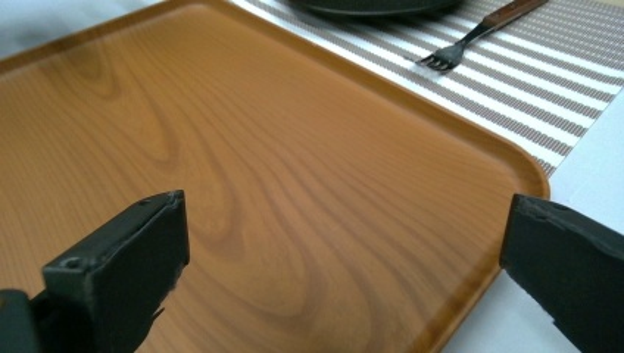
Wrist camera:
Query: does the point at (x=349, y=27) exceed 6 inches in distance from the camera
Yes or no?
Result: yes
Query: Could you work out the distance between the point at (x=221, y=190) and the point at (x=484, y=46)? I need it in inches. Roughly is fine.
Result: roughly 9 inches
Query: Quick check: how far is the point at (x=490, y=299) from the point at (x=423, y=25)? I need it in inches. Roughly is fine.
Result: roughly 10 inches
